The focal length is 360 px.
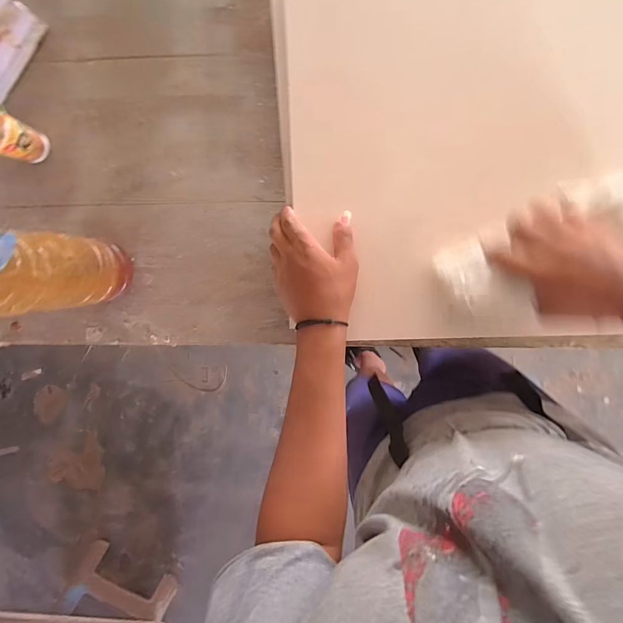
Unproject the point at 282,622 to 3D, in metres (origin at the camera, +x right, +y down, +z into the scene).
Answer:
(-0.023, 0.218, 0.282)

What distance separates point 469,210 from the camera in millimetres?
408

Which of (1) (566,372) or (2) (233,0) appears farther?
(1) (566,372)

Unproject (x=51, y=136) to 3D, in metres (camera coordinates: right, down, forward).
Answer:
(-0.375, -0.253, 0.468)

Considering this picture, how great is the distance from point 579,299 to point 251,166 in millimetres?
397

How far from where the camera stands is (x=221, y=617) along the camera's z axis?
32.3 cm

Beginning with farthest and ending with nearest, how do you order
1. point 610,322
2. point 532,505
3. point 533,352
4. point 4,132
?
point 533,352 > point 4,132 > point 610,322 > point 532,505

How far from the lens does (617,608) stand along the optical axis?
0.175 metres

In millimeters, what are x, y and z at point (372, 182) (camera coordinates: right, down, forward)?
(70, -155, 418)

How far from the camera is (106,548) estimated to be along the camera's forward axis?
1454mm

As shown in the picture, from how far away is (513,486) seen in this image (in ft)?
0.910

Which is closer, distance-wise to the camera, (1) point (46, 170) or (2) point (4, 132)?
(2) point (4, 132)

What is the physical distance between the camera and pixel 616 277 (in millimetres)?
319

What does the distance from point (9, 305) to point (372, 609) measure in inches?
13.80

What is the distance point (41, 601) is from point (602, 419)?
218.7 centimetres

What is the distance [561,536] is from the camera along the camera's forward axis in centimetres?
21.8

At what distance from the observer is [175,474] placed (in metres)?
1.453

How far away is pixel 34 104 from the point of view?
1.493ft

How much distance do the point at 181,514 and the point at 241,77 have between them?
1.588 metres

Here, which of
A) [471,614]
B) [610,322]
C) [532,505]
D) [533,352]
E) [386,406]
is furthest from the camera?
[533,352]

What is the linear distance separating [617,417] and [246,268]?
150.5 cm

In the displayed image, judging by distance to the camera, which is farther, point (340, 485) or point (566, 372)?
point (566, 372)

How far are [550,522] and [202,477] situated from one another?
144.5 centimetres
